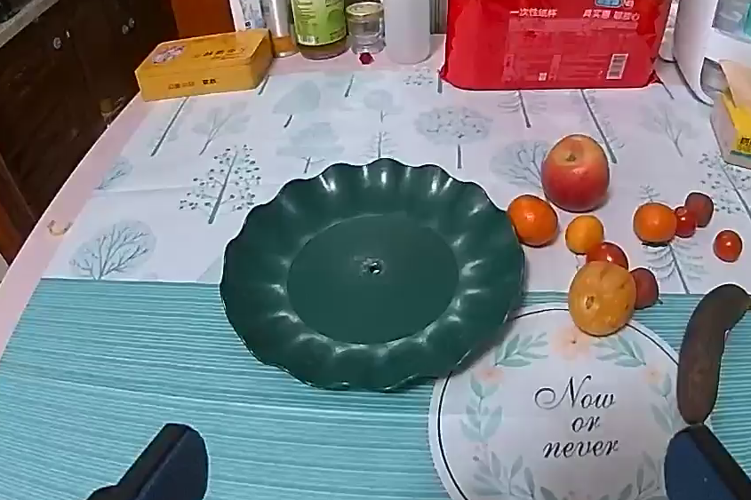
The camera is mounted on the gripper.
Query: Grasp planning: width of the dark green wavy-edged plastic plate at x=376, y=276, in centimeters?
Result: 24.1 centimeters
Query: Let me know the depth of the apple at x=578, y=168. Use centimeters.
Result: 47.0 centimeters
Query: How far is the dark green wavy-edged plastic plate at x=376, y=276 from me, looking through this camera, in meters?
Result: 0.442 meters
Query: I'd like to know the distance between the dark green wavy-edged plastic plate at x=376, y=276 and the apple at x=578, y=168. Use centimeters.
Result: 20.3 centimeters
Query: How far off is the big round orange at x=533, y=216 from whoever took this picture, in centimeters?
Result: 44.7 centimeters
